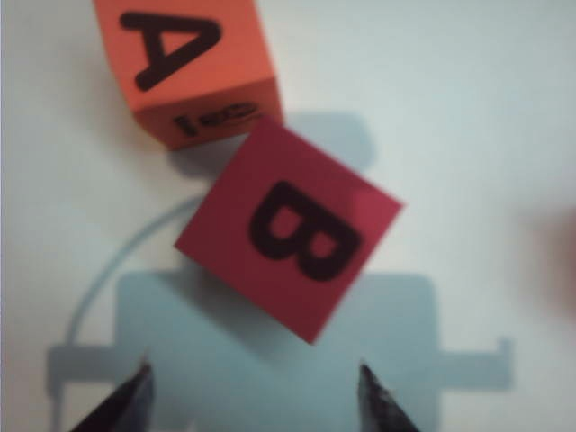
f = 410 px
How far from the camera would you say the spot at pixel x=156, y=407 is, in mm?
about 167 mm
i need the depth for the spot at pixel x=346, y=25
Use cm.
about 18.0 cm
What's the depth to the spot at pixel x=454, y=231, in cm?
about 17.0 cm
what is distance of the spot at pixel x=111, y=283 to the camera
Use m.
about 0.172 m
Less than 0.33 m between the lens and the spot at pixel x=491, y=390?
yes
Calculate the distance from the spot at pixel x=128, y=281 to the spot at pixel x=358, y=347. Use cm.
about 9.9 cm
